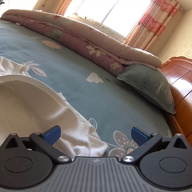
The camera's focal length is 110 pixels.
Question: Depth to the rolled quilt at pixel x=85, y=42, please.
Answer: 73.1 centimetres.

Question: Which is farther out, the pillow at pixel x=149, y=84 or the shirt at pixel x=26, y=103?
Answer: The pillow.

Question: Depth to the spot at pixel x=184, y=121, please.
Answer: 46.0 centimetres.

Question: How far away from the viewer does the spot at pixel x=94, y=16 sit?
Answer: 202.7 centimetres.

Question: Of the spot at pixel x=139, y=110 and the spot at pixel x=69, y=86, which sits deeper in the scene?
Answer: The spot at pixel x=139, y=110.

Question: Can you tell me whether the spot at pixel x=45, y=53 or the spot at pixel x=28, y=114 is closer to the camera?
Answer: The spot at pixel x=28, y=114.

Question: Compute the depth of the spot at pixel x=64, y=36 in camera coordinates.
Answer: 71.6 centimetres.

